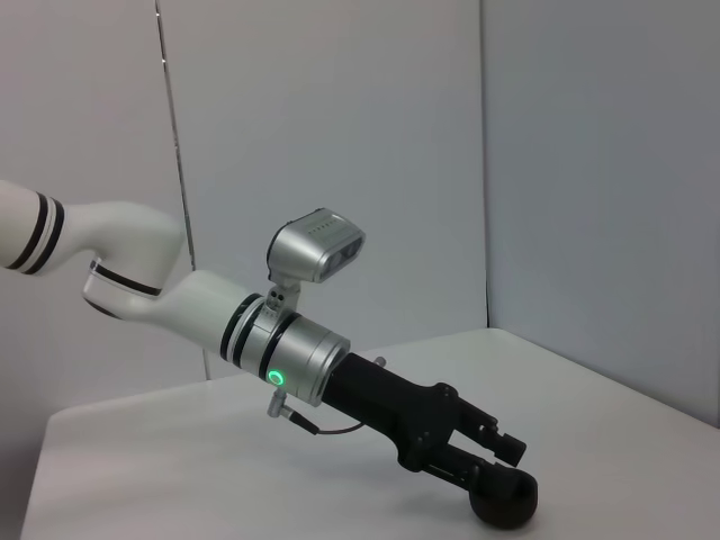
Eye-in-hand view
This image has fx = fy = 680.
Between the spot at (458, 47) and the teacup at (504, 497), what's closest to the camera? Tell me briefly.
Looks like the teacup at (504, 497).

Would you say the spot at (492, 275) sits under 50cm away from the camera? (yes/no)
no

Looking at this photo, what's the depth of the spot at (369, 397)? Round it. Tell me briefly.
Around 49cm.

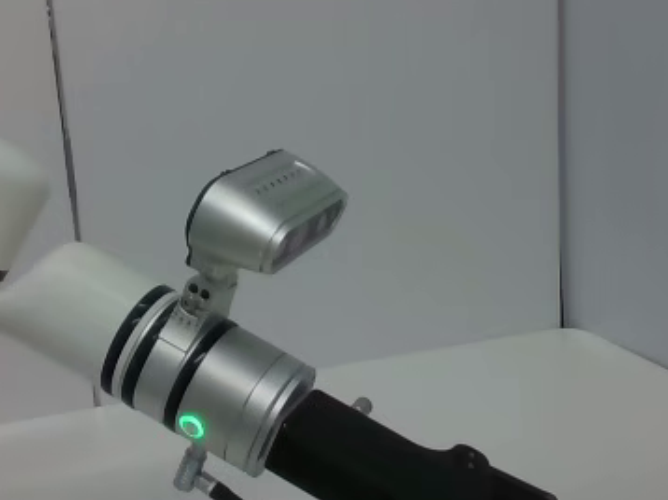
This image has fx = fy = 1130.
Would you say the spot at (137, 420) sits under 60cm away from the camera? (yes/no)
no

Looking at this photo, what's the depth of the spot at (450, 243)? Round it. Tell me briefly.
Around 92cm.

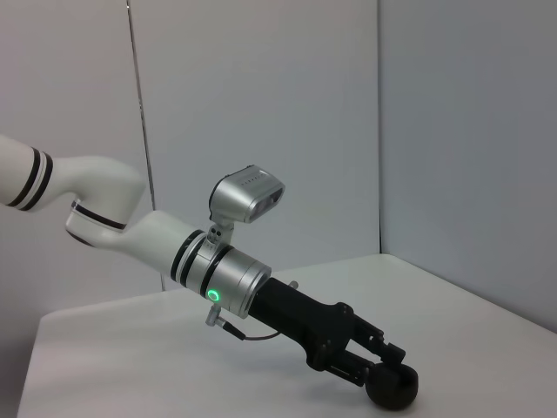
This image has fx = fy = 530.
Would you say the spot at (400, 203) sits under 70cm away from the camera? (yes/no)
no

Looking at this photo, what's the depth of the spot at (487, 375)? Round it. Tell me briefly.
Around 55cm.

